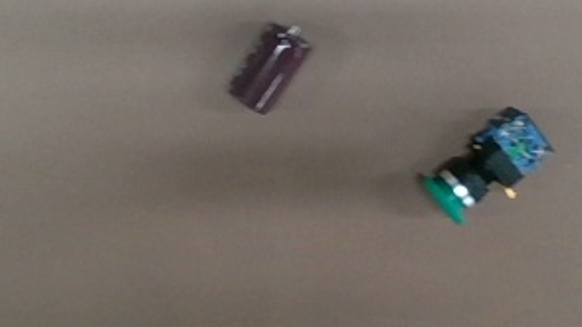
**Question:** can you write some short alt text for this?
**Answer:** a dark maroon part and a green-capped push button-like part lie apart on a plain brownish surface.

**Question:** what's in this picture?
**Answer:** it shows two small objects on a plain brown-grey surface, one dark maroon and shiny, the other a mix of green, black and blue.

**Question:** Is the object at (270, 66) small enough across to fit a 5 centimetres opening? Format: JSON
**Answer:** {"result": true}

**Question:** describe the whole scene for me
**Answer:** a plain brownish-grey surface fills the view, seen from above and a bit blurry. near the top middle there's a shiny dark maroon piece with a notched edge, and over on the right is a part with a green cap, a black middle and a blue end. the rest of the surface is empty.

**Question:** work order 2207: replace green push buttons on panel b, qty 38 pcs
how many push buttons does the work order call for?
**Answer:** 38 pcs

